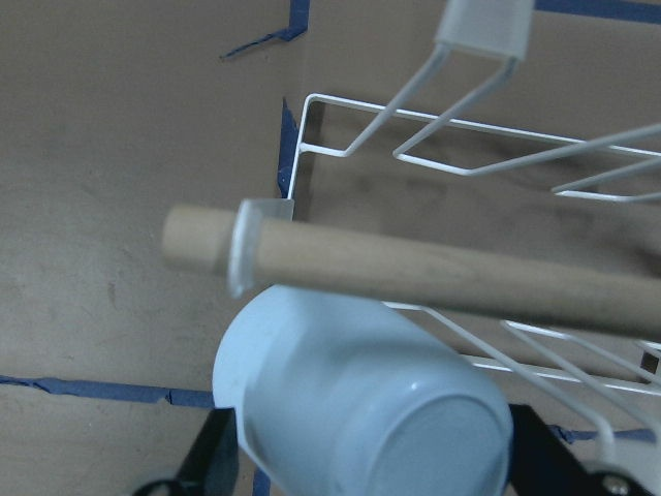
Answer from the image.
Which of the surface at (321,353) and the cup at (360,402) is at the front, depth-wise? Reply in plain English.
Between the surface at (321,353) and the cup at (360,402), the one more in the foreground is the cup at (360,402).

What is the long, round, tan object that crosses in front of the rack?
It is a wooden rod, like a dowel.

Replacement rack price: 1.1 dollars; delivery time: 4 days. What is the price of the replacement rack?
The replacement rack costs 1.1 dollars.

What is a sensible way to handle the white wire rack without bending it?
Hold it by its sturdy outer frame and avoid pulling hard on the thin wires.

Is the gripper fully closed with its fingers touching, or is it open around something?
It is open around a pale blue object that sits between its black fingers.

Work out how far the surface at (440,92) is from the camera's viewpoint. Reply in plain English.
The depth of the surface at (440,92) is 25.9 cm.

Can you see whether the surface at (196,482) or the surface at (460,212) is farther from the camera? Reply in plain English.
Comparing how far the surface at (196,482) and the surface at (460,212) are from the camera, the farther is the surface at (460,212).

